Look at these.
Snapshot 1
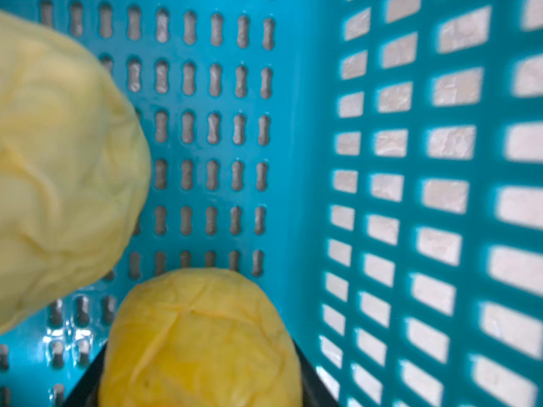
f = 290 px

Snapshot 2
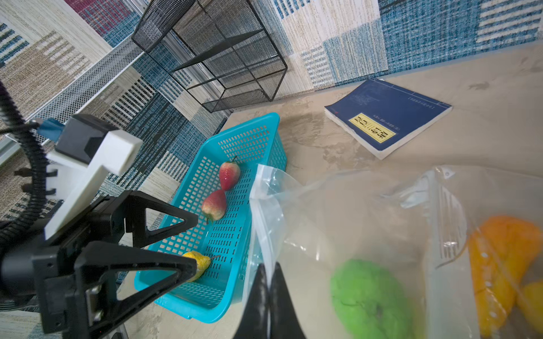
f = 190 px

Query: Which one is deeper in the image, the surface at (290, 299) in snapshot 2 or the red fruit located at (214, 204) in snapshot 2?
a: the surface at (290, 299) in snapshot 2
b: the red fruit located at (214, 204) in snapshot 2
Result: b
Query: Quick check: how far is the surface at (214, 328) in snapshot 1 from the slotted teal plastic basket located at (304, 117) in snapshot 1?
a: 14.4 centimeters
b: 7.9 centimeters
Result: b
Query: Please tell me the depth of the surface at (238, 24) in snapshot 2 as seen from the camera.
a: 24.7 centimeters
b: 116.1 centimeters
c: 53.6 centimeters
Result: c
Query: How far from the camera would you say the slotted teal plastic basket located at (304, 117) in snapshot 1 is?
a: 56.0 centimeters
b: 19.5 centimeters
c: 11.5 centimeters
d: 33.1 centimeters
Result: c
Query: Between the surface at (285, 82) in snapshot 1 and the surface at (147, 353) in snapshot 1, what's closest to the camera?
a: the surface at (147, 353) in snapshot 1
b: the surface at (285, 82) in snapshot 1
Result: a
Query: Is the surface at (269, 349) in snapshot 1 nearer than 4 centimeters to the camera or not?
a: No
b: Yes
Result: a
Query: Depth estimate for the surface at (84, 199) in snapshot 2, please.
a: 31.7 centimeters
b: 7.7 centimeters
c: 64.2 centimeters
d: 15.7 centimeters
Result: d
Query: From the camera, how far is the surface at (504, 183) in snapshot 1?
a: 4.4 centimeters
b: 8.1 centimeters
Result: b
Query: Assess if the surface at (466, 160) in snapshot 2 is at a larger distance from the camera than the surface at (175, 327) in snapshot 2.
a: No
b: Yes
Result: a
